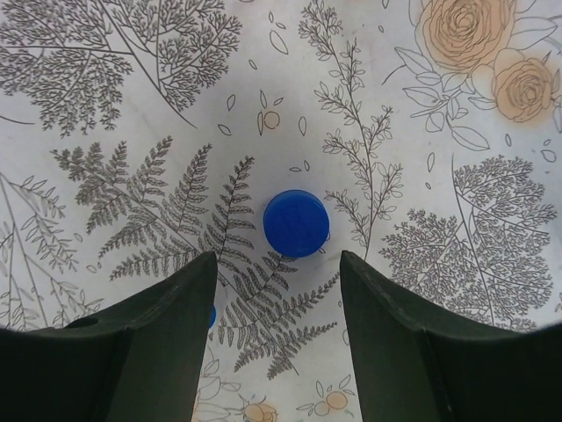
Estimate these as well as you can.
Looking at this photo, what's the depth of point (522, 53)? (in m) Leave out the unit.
0.150
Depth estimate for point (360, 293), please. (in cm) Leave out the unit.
11.0
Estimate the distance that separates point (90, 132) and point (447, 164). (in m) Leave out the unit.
0.164
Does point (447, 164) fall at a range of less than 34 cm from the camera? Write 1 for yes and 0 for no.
1
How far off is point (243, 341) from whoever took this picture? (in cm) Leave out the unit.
18.2
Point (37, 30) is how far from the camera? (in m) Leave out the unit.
0.142
